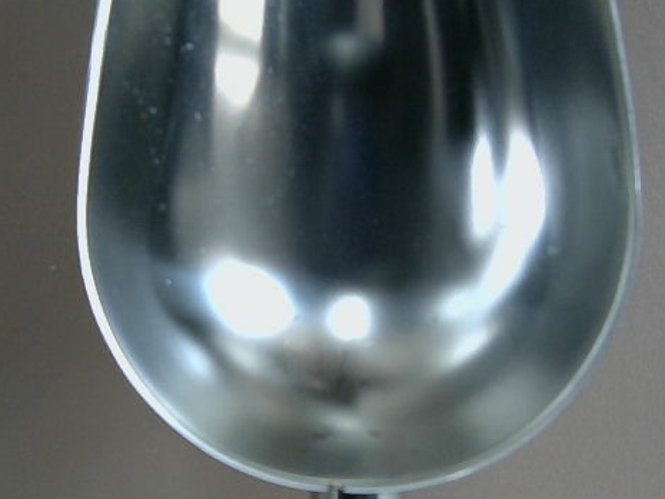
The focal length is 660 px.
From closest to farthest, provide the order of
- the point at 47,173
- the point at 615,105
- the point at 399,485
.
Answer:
the point at 399,485, the point at 615,105, the point at 47,173

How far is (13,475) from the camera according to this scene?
0.20 metres

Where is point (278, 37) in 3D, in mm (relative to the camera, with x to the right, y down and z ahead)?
(-10, -40, 125)

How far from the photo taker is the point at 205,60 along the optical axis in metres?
0.12

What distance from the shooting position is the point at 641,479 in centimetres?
20.2

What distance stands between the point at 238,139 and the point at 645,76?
0.12 metres

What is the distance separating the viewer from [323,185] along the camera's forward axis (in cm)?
12.4

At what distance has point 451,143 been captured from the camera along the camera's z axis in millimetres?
126

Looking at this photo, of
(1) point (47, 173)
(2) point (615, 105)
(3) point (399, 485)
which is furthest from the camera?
(1) point (47, 173)

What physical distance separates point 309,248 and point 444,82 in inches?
1.57

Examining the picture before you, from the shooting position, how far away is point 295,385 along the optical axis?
11.9 cm

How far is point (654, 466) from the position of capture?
0.660ft

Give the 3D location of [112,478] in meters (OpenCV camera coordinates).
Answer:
(-0.069, 0.072, 0.203)

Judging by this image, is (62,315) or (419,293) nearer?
(419,293)

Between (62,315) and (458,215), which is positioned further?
(62,315)

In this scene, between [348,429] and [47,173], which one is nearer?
[348,429]

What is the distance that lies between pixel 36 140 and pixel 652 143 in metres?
0.17

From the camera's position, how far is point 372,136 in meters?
0.12

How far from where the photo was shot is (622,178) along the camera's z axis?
13.0cm

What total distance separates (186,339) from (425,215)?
5.0cm

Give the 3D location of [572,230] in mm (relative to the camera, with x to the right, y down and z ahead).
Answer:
(46, -3, 129)

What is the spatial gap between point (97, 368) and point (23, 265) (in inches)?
1.48

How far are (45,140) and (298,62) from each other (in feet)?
0.31
